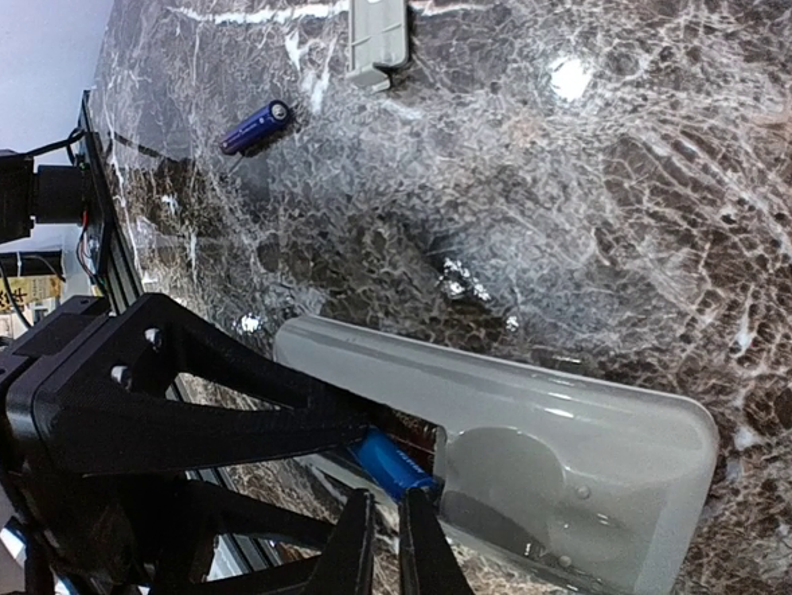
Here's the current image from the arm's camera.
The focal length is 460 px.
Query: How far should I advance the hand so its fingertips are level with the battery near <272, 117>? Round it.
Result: Looks like 4 in.
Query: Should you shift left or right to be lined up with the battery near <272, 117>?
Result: Pretty sure it's left.
